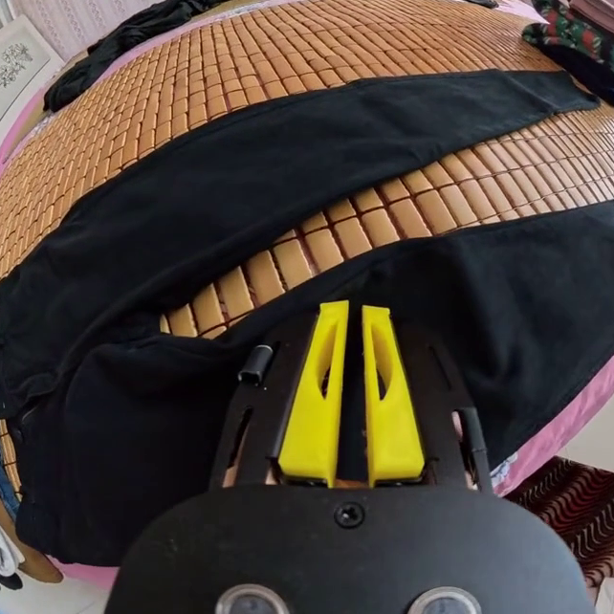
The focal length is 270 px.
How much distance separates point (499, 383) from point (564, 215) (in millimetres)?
232

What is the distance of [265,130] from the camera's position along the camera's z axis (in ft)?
0.97

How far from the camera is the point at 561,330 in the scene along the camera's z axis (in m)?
0.18

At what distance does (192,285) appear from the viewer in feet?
0.84

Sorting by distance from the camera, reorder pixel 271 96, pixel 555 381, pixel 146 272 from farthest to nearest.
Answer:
pixel 271 96 > pixel 146 272 > pixel 555 381

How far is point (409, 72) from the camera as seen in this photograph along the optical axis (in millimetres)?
335

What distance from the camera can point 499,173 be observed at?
0.26 m

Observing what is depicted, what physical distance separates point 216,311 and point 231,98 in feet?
1.13

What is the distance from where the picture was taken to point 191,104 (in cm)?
36.2

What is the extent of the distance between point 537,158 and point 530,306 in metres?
0.26

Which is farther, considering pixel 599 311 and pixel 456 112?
pixel 456 112

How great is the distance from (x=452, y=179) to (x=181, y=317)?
0.33 m

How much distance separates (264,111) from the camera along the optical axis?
30.9 cm

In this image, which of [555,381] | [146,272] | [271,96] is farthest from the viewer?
[271,96]

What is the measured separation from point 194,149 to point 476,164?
1.170 feet

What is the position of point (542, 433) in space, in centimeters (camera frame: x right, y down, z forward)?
(22.6, 13.1, 18.1)

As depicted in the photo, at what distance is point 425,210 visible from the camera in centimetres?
25.0

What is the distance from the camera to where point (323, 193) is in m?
0.26

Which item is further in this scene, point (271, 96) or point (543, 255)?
point (271, 96)

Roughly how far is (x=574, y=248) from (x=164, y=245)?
1.475ft

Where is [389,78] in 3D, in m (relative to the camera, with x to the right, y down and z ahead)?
(0.111, -0.362, 0.320)

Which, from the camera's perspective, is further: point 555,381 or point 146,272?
point 146,272

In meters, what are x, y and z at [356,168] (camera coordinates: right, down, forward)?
(0.049, -0.150, 0.266)
